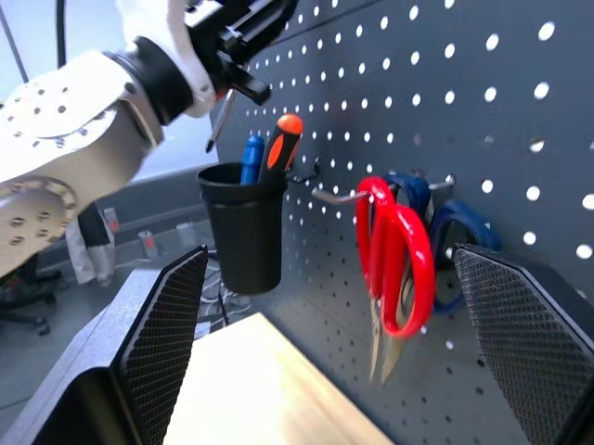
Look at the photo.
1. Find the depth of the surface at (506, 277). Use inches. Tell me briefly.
The surface at (506, 277) sits 3.3 inches from the camera.
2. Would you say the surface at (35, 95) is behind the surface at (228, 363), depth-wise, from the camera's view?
No
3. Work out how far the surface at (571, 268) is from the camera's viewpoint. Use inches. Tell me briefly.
The distance between the lens and the surface at (571, 268) is 6.9 inches.
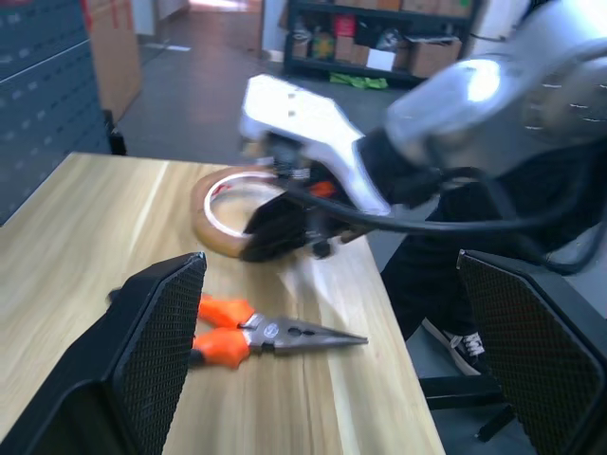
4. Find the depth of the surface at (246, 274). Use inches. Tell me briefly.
The surface at (246, 274) sits 11.1 inches from the camera.
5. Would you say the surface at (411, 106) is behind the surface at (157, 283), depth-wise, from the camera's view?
Yes
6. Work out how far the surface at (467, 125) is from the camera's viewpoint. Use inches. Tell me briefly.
The distance between the lens and the surface at (467, 125) is 7.8 inches.
